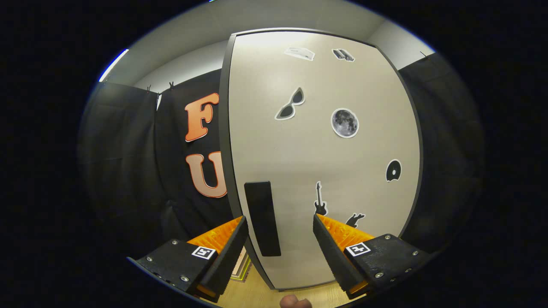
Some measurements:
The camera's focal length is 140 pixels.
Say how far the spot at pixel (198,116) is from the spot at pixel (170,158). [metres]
0.190

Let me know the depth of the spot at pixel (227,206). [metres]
0.385

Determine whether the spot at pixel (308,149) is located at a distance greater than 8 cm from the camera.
yes

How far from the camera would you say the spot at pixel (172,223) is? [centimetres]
35.3

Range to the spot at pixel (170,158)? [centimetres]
37.6

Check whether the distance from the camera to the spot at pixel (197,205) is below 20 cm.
no

